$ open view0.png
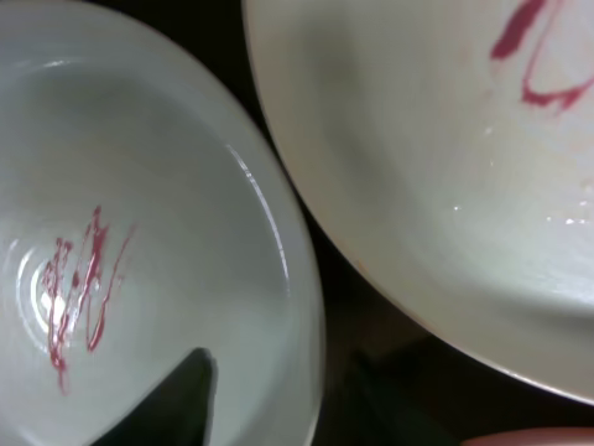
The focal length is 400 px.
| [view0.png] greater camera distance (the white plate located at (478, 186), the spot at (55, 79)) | the spot at (55, 79) |
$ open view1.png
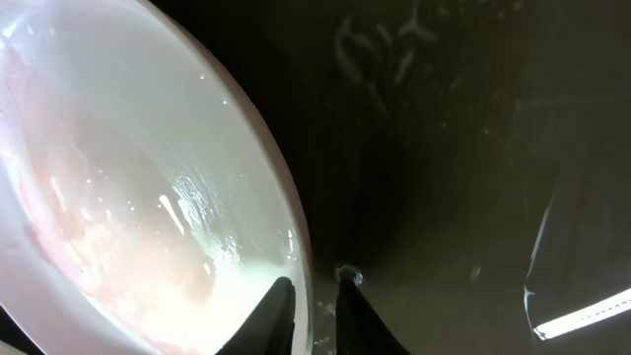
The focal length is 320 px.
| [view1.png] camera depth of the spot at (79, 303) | 16.7 cm |
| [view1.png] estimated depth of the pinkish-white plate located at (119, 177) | 13.0 cm |
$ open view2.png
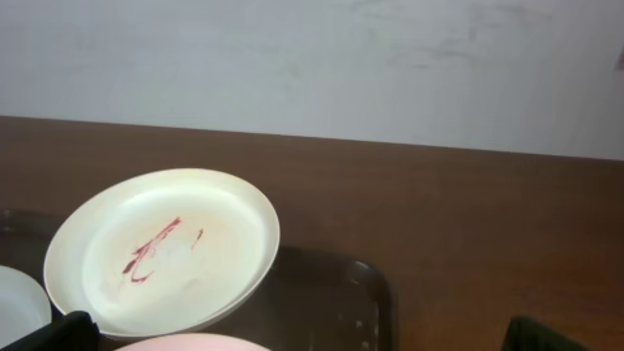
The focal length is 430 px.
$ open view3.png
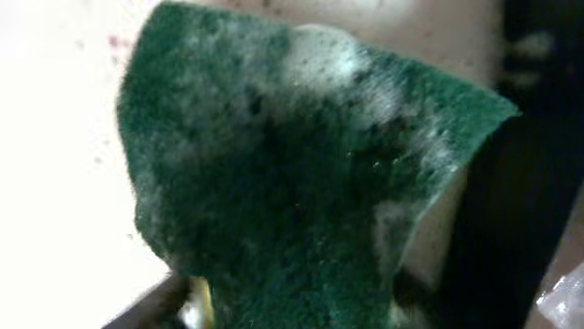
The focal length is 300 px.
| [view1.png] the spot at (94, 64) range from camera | 11.1 cm |
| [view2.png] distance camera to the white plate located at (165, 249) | 36.0 cm |
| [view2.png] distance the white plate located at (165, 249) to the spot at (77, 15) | 41.9 cm |
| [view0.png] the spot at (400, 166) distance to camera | 11.1 cm |
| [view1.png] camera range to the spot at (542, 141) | 7.4 cm |
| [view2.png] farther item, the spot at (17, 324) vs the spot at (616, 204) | the spot at (616, 204) |
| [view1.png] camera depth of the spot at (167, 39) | 9.7 cm |
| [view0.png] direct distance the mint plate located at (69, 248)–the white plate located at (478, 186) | 13.4 cm |
